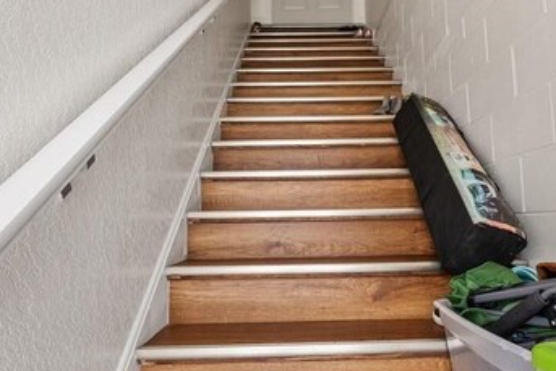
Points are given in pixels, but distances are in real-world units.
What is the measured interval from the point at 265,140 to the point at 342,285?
1.05m

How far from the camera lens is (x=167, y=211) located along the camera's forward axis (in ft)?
5.03

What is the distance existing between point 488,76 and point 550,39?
387 mm

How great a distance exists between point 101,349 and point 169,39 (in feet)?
2.62

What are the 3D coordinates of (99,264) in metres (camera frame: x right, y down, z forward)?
(-0.38, 0.17, 1.04)

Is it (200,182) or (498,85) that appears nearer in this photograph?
(498,85)

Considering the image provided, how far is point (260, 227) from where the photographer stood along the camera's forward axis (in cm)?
171

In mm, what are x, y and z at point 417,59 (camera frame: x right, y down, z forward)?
(743, -672, 2456)

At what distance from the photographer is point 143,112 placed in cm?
133

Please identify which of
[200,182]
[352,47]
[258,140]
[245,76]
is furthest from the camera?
[352,47]

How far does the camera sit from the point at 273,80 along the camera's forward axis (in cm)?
305

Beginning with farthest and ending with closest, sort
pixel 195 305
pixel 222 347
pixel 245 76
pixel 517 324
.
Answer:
pixel 245 76 → pixel 195 305 → pixel 222 347 → pixel 517 324

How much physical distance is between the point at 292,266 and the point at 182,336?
368 mm

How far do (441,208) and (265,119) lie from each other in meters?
1.13

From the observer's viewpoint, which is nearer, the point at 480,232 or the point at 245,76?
the point at 480,232

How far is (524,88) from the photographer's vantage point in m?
1.33

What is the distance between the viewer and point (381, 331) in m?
1.28

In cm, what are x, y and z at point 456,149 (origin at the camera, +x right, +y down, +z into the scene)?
(61, -12, 159)

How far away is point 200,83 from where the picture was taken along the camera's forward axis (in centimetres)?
202

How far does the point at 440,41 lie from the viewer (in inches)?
80.9

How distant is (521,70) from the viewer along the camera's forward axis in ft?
4.38

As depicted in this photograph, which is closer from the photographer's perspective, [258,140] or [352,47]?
[258,140]

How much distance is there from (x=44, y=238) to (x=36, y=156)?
192 millimetres
